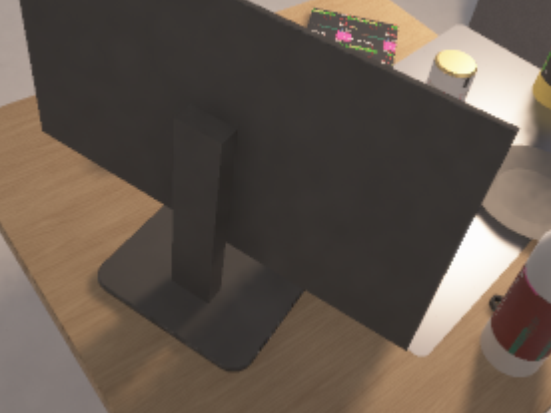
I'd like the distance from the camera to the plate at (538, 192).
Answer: 39.9 inches
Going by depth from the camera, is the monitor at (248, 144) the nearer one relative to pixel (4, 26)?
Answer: yes
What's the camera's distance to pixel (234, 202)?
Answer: 28.0 inches
